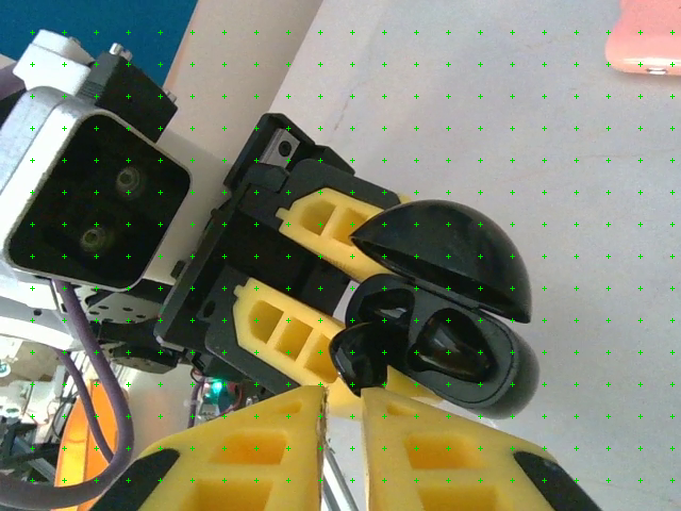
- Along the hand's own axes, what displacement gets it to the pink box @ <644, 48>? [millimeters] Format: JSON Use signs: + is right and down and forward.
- {"right_mm": 137, "down_mm": -72, "forward_mm": 144}
